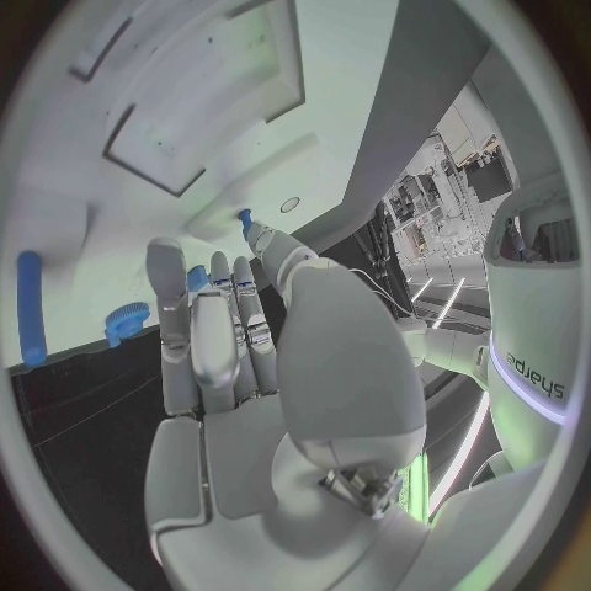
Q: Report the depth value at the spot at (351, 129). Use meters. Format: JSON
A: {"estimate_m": 0.101}
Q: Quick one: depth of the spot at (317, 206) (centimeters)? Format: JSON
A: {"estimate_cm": 20.9}
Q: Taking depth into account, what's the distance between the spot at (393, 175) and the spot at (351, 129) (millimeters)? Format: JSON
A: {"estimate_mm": 209}
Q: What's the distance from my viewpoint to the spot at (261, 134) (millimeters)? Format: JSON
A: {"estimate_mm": 73}
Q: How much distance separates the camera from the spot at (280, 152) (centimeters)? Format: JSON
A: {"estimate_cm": 9.1}
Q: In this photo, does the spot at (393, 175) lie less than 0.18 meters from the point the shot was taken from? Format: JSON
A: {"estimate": false}
